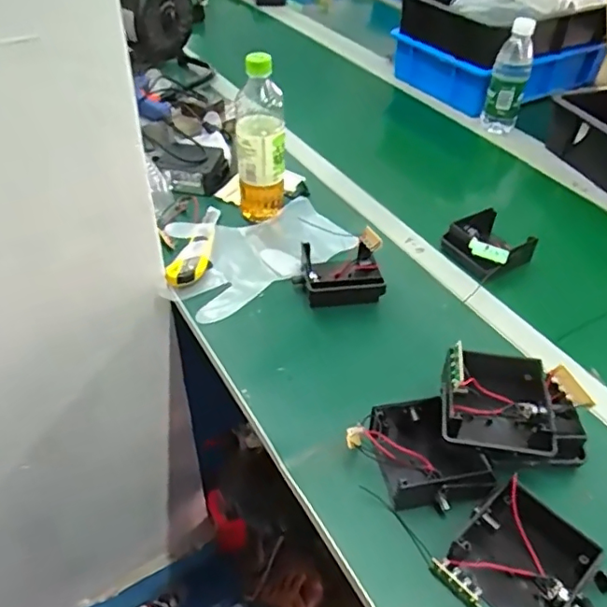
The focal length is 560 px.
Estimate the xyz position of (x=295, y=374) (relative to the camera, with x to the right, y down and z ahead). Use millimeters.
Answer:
(-8, 76, 601)

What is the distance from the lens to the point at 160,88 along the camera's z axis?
1011 millimetres

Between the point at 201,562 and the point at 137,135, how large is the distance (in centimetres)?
82.5

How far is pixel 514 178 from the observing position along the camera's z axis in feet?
3.692

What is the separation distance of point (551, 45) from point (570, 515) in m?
0.939

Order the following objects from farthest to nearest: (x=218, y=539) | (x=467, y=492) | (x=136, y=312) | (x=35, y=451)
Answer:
(x=218, y=539) > (x=35, y=451) > (x=136, y=312) > (x=467, y=492)

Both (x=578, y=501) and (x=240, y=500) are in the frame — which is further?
(x=240, y=500)

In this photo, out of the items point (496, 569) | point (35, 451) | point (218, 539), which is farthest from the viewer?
point (218, 539)

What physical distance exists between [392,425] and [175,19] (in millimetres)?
839

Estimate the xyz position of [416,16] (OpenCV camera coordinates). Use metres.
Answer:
(0.225, -0.571, 1.124)

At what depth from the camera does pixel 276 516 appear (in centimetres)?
91.6

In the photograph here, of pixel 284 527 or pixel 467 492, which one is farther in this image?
pixel 284 527

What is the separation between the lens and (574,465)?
0.511m

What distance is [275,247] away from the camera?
76.6 centimetres

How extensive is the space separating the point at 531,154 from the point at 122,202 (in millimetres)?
787

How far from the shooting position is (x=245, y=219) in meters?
0.813

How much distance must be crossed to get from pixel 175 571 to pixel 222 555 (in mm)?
95

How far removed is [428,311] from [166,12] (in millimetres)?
699

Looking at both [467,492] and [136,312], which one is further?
[136,312]

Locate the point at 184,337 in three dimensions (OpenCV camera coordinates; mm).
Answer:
(-152, 44, 724)

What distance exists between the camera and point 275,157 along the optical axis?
73.0 centimetres

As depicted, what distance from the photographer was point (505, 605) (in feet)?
1.410

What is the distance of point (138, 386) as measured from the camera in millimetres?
758
